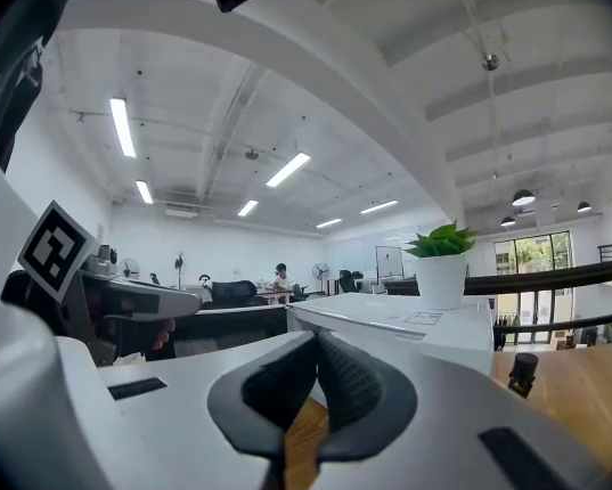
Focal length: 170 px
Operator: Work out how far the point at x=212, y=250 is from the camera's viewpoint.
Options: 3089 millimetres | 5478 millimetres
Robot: 5478 millimetres
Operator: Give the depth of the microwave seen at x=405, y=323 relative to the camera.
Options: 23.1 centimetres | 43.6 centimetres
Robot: 23.1 centimetres
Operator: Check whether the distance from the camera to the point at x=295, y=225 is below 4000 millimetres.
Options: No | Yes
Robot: No
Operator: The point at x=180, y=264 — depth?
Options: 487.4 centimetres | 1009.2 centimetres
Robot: 487.4 centimetres
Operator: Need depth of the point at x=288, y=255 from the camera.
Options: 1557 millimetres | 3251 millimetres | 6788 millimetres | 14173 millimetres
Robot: 6788 millimetres
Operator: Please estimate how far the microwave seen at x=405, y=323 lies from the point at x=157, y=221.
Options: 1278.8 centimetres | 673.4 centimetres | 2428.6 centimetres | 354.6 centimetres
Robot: 673.4 centimetres
